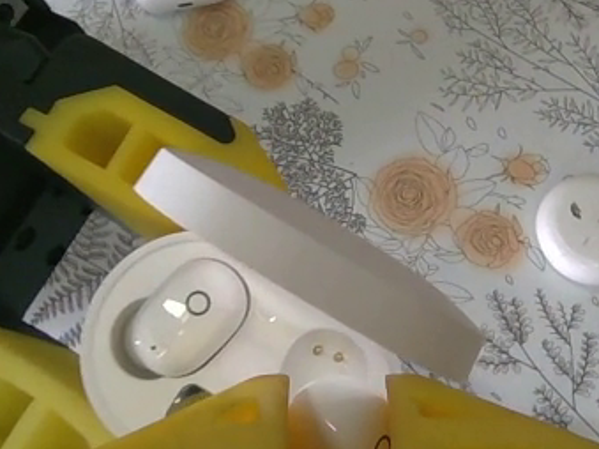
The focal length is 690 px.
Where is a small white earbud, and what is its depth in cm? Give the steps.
Pixel: (188, 320)
Opposite edges: (142, 365), (235, 272)
Size in pixels = √((235 - 142)² + (365 - 272)²) = 132 px
True size ≈ 2.2 cm
Distance = focal length × true size / size in pixels = 690 × 2.2 / 132 = 11.5 cm
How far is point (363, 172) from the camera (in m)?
0.342
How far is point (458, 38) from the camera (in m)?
0.363
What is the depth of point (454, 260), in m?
0.318
